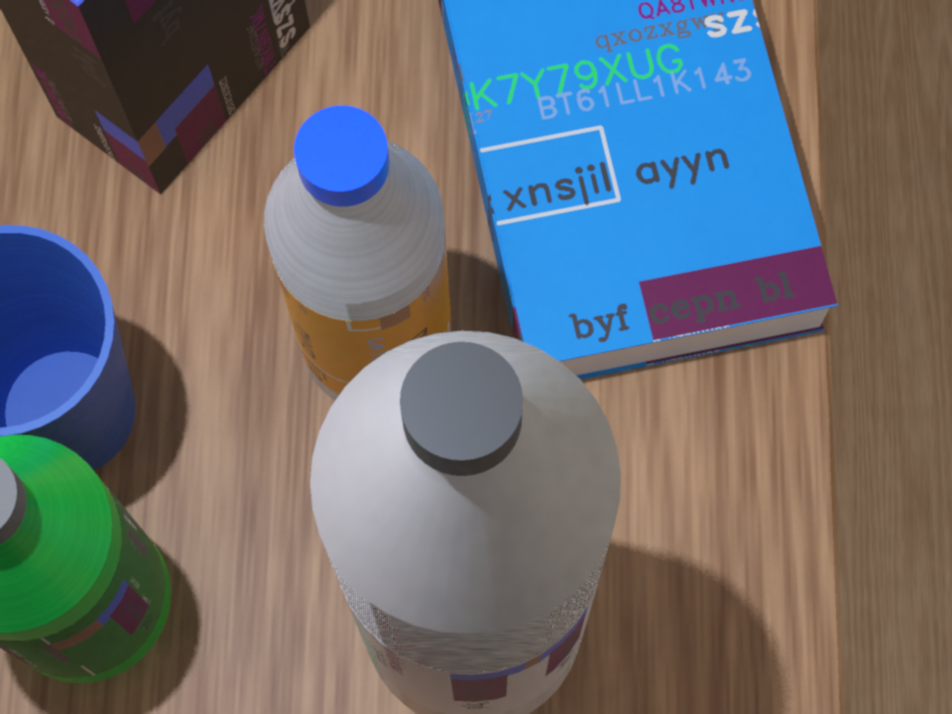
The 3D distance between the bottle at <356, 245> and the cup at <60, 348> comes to 20.4 cm.
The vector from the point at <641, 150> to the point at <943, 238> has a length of 100.1 cm.
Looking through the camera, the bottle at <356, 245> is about 62.5 cm away.
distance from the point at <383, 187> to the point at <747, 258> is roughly 20.2 cm
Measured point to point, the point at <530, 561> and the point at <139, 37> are 29.9 cm apart.
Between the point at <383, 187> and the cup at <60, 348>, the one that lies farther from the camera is the cup at <60, 348>.
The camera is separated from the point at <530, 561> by 49.9 cm.
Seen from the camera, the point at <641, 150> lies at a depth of 77.4 cm.
